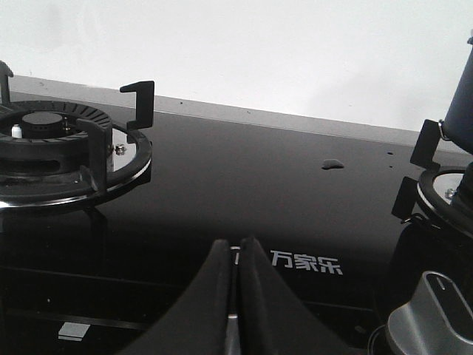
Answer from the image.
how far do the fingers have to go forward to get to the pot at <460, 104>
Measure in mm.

207 mm or so.

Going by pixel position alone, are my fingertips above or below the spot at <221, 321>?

In the picture, the fingertips are above the spot at <221, 321>.

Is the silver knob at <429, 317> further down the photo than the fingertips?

Yes.

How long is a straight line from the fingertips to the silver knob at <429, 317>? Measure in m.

The gap is 0.130 m.

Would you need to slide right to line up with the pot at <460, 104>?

yes

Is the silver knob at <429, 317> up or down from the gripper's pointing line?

Shift down.

